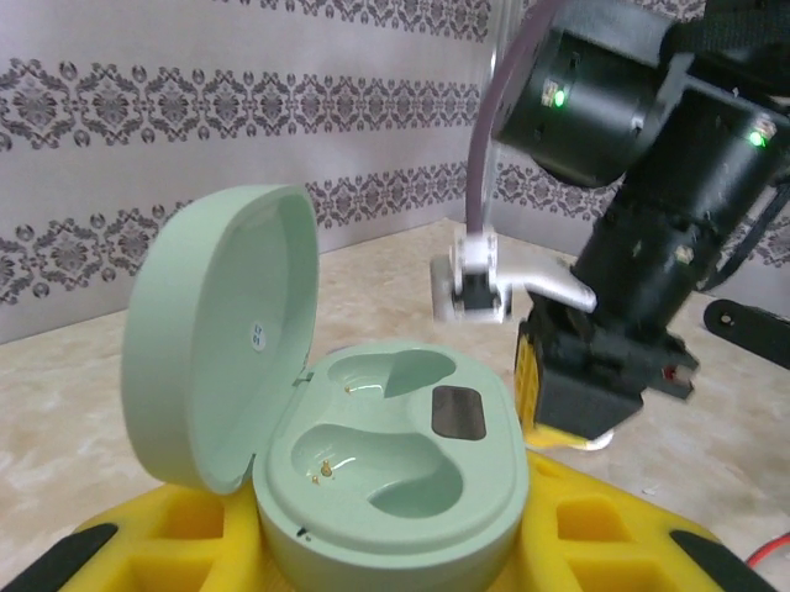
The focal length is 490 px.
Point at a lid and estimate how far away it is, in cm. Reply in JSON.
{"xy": [217, 338], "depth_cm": 7.6}
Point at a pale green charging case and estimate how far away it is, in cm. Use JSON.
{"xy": [383, 455], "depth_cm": 7.7}
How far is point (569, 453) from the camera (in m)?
0.359
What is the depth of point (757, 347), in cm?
51.4
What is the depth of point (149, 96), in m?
0.465
